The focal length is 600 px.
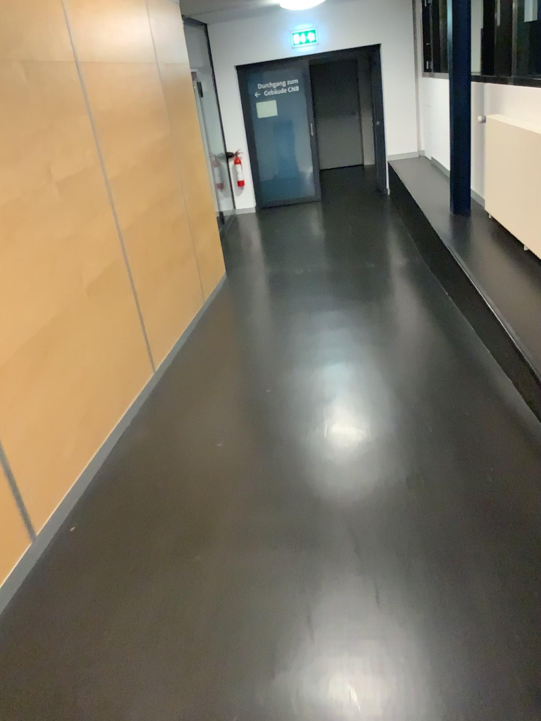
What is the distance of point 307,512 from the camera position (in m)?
2.31

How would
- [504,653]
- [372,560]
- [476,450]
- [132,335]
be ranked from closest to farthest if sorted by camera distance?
[504,653] → [372,560] → [476,450] → [132,335]

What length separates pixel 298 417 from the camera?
10.1 ft

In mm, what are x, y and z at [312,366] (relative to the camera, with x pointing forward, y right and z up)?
(3686, 268, -83)

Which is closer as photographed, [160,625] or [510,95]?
[160,625]

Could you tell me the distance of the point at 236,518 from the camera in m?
2.34

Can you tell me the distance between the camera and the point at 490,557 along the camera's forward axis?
1939mm

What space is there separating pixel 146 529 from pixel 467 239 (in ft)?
11.5

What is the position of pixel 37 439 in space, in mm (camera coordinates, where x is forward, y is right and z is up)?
(2309, -896, -334)

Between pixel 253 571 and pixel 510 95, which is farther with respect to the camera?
pixel 510 95

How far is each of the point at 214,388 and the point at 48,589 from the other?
1674mm

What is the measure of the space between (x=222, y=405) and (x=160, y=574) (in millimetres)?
1357

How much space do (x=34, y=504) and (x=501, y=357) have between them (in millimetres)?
2345

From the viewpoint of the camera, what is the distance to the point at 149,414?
334 centimetres

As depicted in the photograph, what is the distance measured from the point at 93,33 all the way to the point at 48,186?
46.9 inches

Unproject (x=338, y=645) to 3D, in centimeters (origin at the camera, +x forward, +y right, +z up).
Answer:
(169, 19, -82)

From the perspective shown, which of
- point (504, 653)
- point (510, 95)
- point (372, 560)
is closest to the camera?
point (504, 653)

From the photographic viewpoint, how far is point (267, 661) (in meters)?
1.67

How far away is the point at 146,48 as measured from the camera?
4.23 meters

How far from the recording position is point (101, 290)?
10.1 ft

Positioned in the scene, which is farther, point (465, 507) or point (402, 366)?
point (402, 366)

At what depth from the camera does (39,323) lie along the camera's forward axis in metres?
2.40

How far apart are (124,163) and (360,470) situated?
227 cm
